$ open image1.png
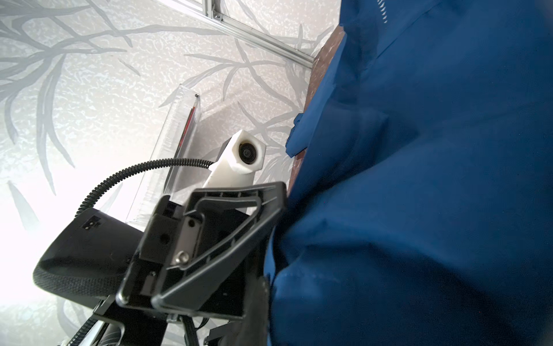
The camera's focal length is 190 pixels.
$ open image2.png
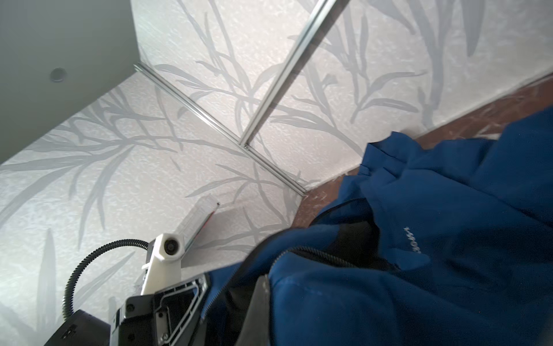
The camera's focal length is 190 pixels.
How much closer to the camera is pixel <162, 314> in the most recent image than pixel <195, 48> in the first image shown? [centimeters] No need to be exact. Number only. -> 46
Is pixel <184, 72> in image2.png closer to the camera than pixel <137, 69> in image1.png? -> No
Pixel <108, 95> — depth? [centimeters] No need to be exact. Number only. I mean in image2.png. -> 79
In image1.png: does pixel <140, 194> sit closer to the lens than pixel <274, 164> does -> Yes
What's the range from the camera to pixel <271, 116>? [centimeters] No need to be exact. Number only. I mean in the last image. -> 76
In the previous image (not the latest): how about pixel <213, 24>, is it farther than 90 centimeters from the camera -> No
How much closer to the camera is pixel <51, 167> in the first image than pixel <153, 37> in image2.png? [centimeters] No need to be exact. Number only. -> 21
